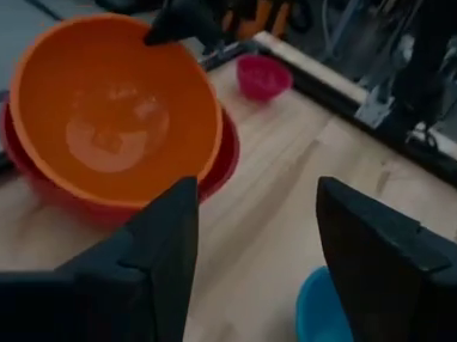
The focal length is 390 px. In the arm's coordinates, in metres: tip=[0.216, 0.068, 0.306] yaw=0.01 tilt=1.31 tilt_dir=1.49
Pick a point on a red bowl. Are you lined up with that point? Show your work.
Red bowl: at (225, 160)
Going straight down, the gripper lands: below the image
Error right in the image ~ 0.055 m
Error up in the image ~ 0.264 m
Image right, in the arm's axes = (cos(yaw), sin(yaw)) = (cos(0.01), sin(0.01)) = (1.000, 0.010)
Image up, in the arm's axes = (-sin(yaw), cos(yaw)) = (-0.010, 1.000)
Move = error right * image right + error up * image up = 0.055 * (1.000, 0.010) + 0.264 * (-0.010, 1.000) = (0.052, 0.265) m
Target = tip + move = (0.216, 0.068) + (0.052, 0.265) = (0.268, 0.333) m
Length of the move = sqrt(0.052**2 + 0.265**2) = 0.270 m
Lined up (within 0.02 m)? 0.270 >= 0.02, so no
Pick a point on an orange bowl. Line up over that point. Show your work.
Orange bowl: at (113, 116)
Going straight down, the gripper lands: below the image
Error right in the image ~ -0.083 m
Error up in the image ~ 0.307 m
Image right, in the arm's axes = (cos(yaw), sin(yaw)) = (cos(0.01), sin(0.01)) = (1.000, 0.010)
Image up, in the arm's axes = (-sin(yaw), cos(yaw)) = (-0.010, 1.000)
Move = error right * image right + error up * image up = -0.083 * (1.000, 0.010) + 0.307 * (-0.010, 1.000) = (-0.086, 0.306) m
Target = tip + move = (0.216, 0.068) + (-0.086, 0.306) = (0.130, 0.374) m
Length of the move = sqrt((-0.086)**2 + 0.306**2) = 0.318 m
Lined up already (within 0.02 m)? 0.318 >= 0.02, so no
